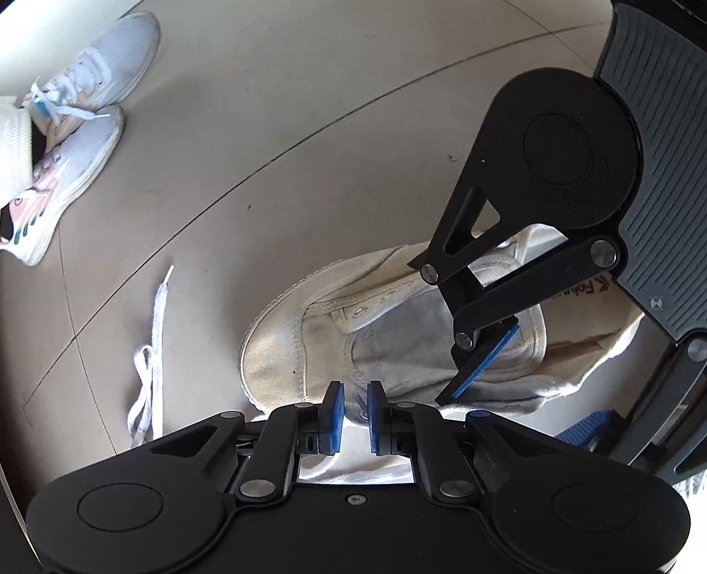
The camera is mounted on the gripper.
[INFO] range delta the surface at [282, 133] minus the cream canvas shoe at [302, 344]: 72 mm
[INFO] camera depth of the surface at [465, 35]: 247 mm
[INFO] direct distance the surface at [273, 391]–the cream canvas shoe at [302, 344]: 32 mm
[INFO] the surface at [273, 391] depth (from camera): 188 mm
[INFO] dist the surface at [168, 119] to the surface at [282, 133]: 158 mm
